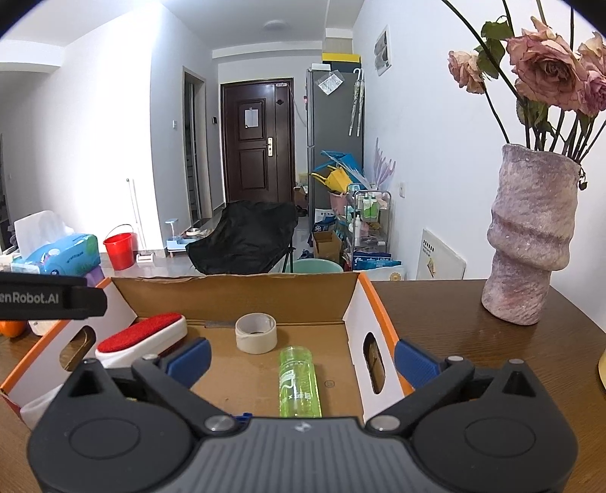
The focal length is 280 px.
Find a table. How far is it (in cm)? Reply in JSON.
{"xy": [454, 322], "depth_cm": 33.7}
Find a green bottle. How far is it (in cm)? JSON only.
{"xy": [299, 381], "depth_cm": 22.0}
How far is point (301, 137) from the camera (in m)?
4.076
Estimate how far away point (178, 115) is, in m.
2.618
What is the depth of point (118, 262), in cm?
231.8
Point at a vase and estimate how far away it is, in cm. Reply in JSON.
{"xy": [530, 242], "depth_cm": 26.5}
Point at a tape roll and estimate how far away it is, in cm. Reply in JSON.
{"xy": [255, 333], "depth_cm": 31.6}
